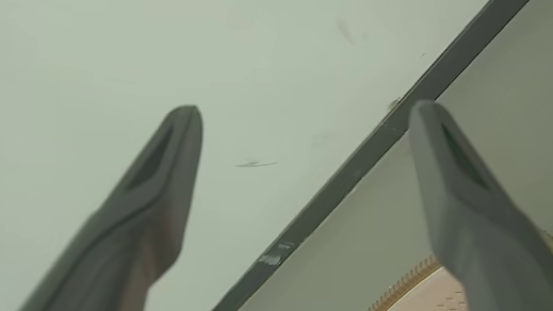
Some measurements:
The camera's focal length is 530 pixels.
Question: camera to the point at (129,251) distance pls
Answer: Around 0.078m

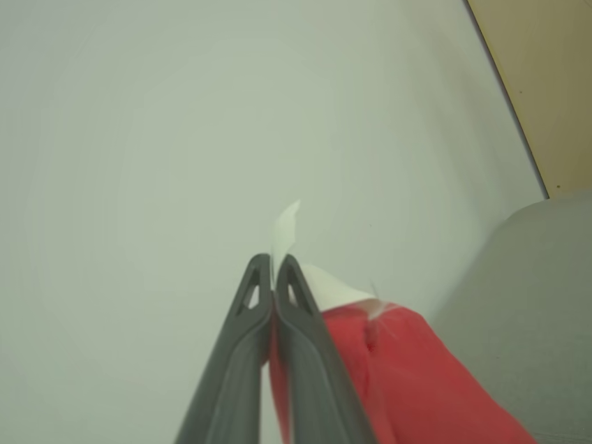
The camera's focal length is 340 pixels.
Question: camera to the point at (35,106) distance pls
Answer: Around 0.389m

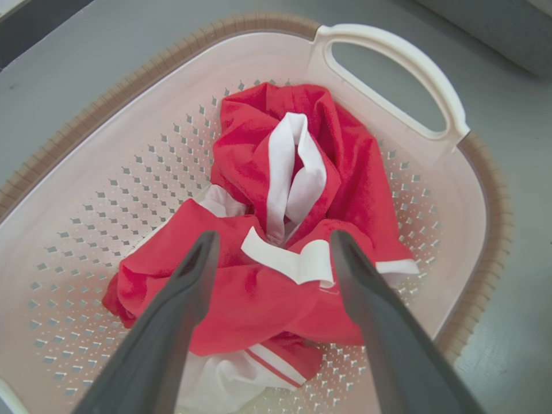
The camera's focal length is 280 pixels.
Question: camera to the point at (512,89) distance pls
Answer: Around 0.307m

